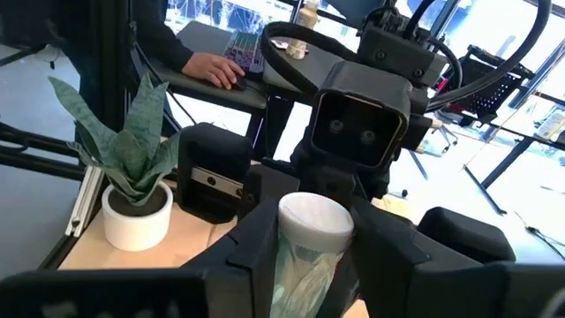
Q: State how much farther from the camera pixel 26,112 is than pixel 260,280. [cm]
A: 171.3 centimeters.
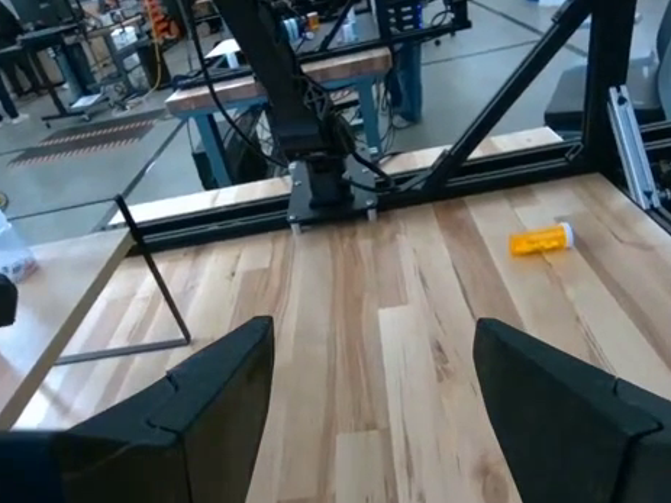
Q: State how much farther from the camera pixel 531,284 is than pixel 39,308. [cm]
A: 12.4 centimeters.
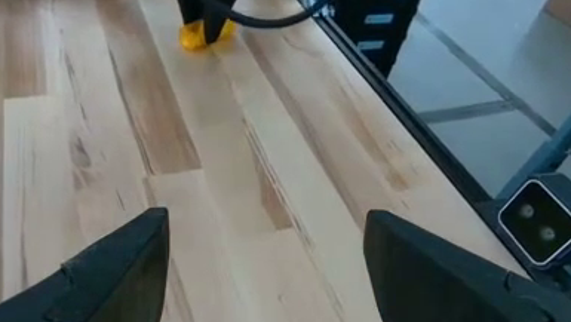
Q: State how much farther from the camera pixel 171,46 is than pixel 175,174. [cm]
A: 11.2 centimeters.
